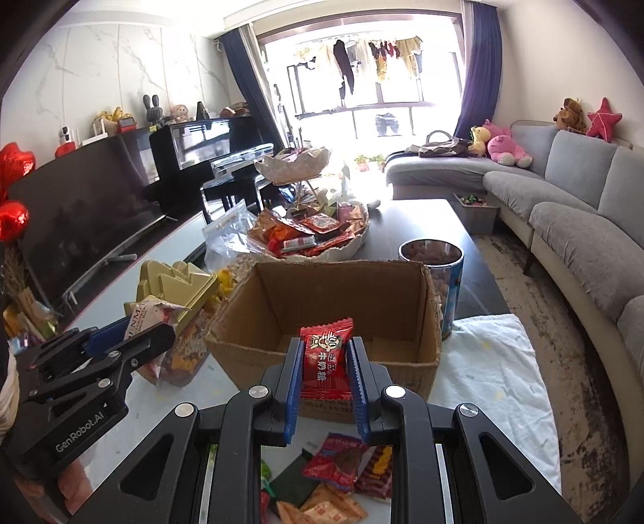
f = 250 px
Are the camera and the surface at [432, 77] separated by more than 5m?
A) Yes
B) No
B
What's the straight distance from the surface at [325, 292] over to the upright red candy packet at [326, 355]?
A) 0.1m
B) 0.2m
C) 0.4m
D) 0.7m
B
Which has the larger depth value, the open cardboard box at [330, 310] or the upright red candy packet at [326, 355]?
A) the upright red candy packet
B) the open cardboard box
B
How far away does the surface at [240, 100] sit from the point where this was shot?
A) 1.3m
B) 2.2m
B
